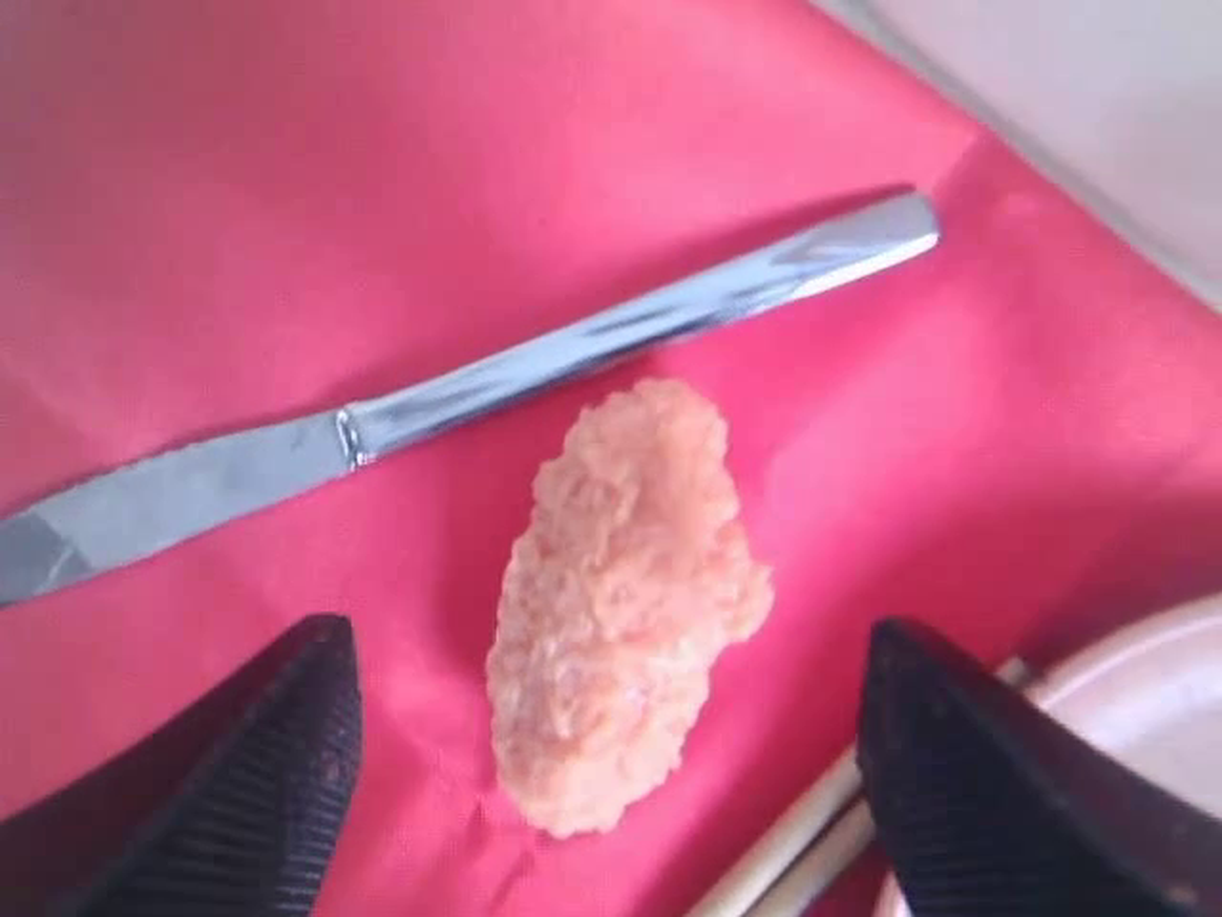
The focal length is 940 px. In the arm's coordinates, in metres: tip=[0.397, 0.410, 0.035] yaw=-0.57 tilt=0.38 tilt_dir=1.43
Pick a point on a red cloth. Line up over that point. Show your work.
Red cloth: pixel (281, 209)
Spot straight below the gripper: (639, 638)
Error right in the image ≈ -0.073 m
Error up in the image ≈ 0.071 m
Image right, in the arm's axes = (cos(yaw), sin(yaw)) = (cos(-0.57), sin(-0.57)) = (0.842, -0.540)
Image up, in the arm's axes = (-sin(yaw), cos(yaw)) = (0.540, 0.842)
Move = error right × image right + error up × image up = -0.073 × (0.842, -0.540) + 0.071 × (0.540, 0.842) = (-0.023, 0.099) m
Goal = tip + move = (0.397, 0.410) + (-0.023, 0.099) = (0.374, 0.509) m
Length of the move = √((-0.023)² + 0.099²) = 0.102 m
Lined up already (within 0.02 m)? 0.102 ≥ 0.02, so no
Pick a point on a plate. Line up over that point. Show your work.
Plate: pixel (1138, 696)
Spot straight below the gripper: (639, 638)
Error right in the image ≈ 0.074 m
Error up in the image ≈ -0.006 m
Image right, in the arm's axes = (cos(yaw), sin(yaw)) = (cos(-0.57), sin(-0.57)) = (0.842, -0.540)
Image up, in the arm's axes = (-sin(yaw), cos(yaw)) = (0.540, 0.842)
Move = error right × image right + error up × image up = 0.074 × (0.842, -0.540) + (-0.006) × (0.540, 0.842) = (0.059, -0.045) m
Goal = tip + move = (0.397, 0.410) + (0.059, -0.045) = (0.456, 0.365) m
Length of the move = √(0.059² + (-0.045)²) = 0.074 m
Lined up already (within 0.02 m)? 0.074 ≥ 0.02, so no
